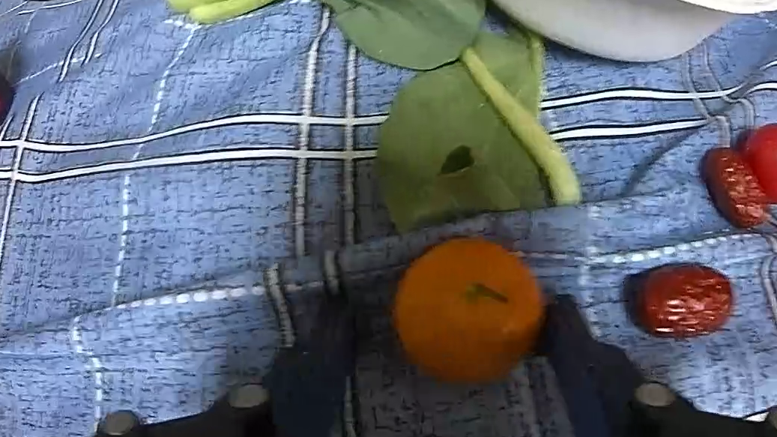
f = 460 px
Which direction, right or left in the image, do you nudge the dark date located at (x=688, y=297) to move it nearer the smaller orange located at (x=468, y=308)? -> left
A hand sweeping in sideways from the left side of the frame would come level with which one first, the red tomato located at (x=776, y=152) or the smaller orange located at (x=468, y=308)? -> the smaller orange
Someone directly in front of the camera, looking back at it, wants to face the red tomato located at (x=776, y=152). Should they turn right or left? -> left
